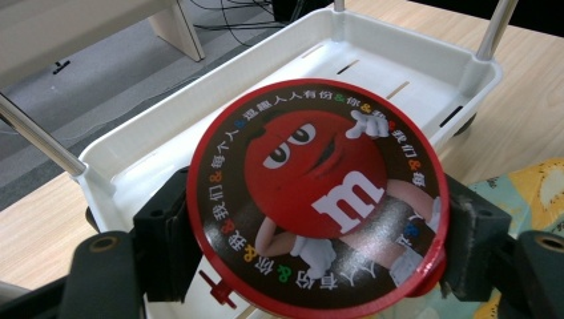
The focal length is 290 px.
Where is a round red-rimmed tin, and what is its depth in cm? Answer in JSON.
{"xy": [277, 169], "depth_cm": 8.0}
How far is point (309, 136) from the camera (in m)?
0.09
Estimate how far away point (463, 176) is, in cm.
26.3
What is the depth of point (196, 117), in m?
0.31
